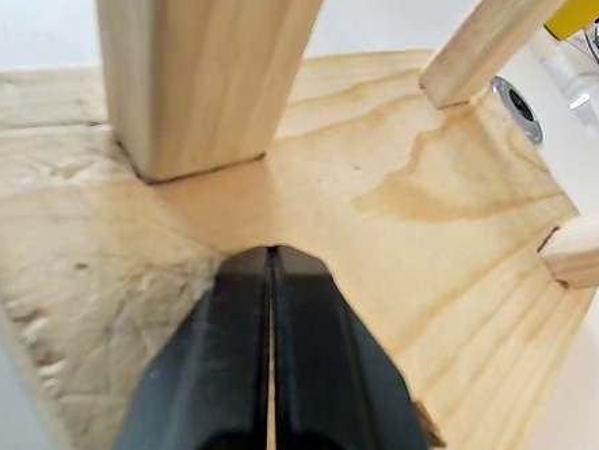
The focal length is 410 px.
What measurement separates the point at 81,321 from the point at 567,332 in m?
0.174

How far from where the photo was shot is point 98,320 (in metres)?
0.076

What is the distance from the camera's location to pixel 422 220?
0.147 meters

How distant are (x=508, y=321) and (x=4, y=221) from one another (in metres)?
0.153

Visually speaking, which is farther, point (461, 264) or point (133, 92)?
point (461, 264)

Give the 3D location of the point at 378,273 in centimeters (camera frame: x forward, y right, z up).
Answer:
(12.5, 2.3, -1.4)

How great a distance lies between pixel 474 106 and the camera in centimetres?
21.0

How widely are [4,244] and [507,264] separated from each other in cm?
16.3

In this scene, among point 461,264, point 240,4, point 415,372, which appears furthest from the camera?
point 461,264

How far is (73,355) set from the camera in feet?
0.233

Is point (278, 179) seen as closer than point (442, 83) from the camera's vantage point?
Yes

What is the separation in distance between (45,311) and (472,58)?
18.7 centimetres

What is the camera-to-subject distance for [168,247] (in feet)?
0.301

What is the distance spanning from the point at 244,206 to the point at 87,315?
4.8 cm

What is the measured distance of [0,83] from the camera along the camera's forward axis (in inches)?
3.50

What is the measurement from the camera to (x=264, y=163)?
12.0cm

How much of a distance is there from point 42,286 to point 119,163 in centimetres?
3.4

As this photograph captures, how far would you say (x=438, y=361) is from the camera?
0.123 m

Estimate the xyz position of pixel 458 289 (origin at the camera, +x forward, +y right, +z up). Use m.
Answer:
(0.142, 0.052, -0.022)

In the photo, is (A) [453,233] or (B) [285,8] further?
(A) [453,233]

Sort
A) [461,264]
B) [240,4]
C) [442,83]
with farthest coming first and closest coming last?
[442,83] → [461,264] → [240,4]

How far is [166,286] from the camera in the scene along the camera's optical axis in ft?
0.286

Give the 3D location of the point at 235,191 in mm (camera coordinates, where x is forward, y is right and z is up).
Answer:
(110, -17, 9)
